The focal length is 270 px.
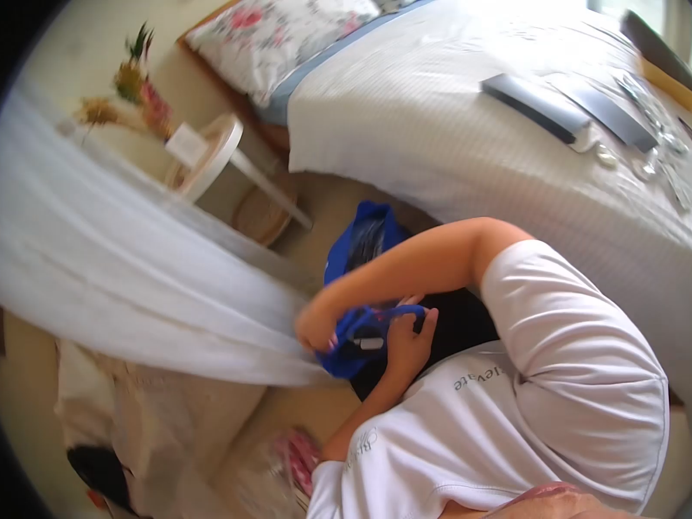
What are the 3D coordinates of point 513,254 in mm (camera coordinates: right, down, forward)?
(160, -6, 220)

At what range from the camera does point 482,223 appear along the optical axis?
26.8 centimetres

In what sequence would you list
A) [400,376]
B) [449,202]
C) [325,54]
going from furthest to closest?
[325,54] → [449,202] → [400,376]

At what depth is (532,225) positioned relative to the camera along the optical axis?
32.8 centimetres

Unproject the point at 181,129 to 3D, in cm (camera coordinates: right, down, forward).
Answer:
(-52.3, -40.4, 64.3)

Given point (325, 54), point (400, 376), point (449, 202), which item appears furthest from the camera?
point (325, 54)

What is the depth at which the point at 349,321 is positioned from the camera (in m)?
0.479

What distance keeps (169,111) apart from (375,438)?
93.7 cm

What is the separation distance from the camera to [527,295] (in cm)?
18.6

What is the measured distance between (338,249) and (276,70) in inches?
24.74

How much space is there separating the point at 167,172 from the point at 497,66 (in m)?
1.149

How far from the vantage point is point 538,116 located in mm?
283

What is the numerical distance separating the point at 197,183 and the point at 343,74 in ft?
1.661

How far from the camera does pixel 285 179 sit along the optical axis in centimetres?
110.2

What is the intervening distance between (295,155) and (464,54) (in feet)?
1.743

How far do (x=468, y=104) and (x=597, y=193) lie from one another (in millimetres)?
259

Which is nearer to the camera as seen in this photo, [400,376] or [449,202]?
[400,376]

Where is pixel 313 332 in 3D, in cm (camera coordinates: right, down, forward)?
(-4.9, 10.9, 38.6)

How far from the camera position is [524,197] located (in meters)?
0.312

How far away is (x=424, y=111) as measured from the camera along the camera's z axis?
40.7cm

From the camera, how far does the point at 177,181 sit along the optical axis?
78.3 cm

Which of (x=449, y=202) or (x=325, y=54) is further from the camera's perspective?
(x=325, y=54)
